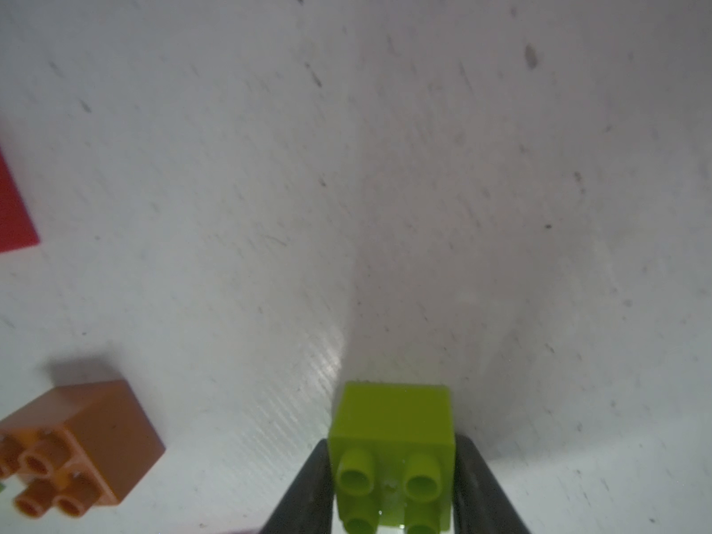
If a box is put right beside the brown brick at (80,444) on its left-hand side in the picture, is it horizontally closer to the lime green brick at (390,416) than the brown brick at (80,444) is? no
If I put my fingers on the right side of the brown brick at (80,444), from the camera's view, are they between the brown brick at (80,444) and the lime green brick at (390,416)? yes
